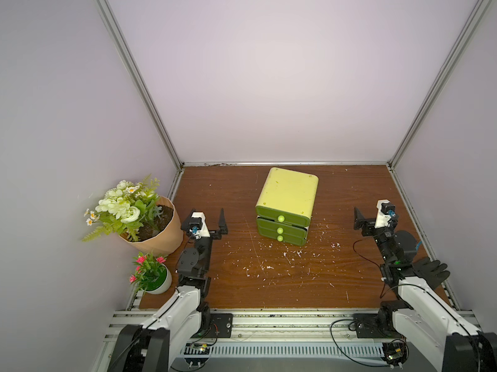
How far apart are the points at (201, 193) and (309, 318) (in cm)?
73.6
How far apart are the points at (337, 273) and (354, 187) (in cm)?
45.8
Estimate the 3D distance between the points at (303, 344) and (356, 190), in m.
0.704
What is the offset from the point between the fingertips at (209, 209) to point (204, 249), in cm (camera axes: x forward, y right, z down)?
-8.6, 0.9, 11.5
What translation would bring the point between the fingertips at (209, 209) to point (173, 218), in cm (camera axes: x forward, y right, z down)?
3.8, -14.2, 3.8
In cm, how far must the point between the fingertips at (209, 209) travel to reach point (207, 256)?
16.1
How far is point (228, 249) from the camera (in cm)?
94.1
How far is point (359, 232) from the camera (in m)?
0.770
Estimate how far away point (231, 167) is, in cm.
124.8
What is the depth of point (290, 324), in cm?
76.2
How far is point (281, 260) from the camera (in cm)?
89.8
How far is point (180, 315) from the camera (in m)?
0.526
